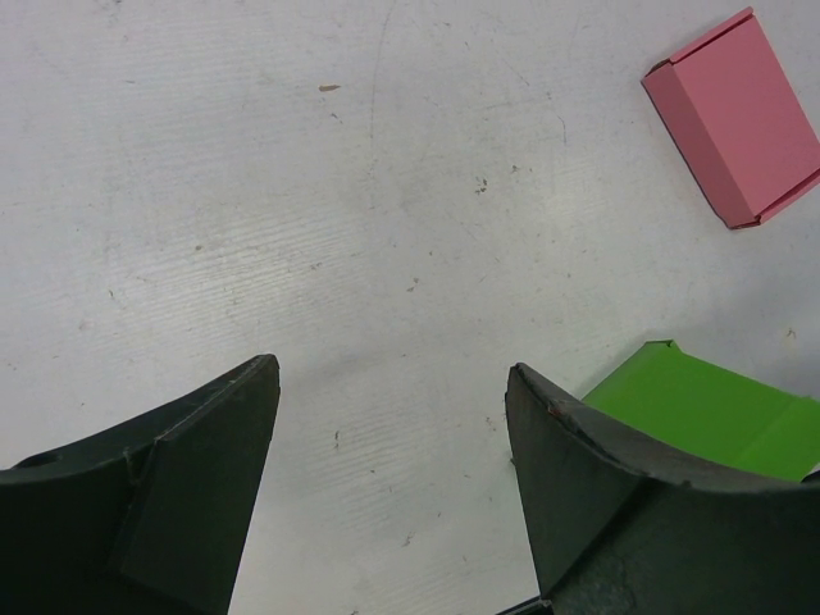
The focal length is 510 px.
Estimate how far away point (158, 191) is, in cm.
27.9
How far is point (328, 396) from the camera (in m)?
0.296
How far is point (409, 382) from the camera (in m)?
0.307
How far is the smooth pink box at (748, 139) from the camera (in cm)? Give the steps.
Physical span ≈ 12.8 cm
Edges: (694, 42), (785, 206)
Span in pixels = √((785 - 694)² + (206 - 42)²) = 188 px
Depth = focal length × physical span / span in pixels = 510 × 12.8 / 188 = 34.7 cm
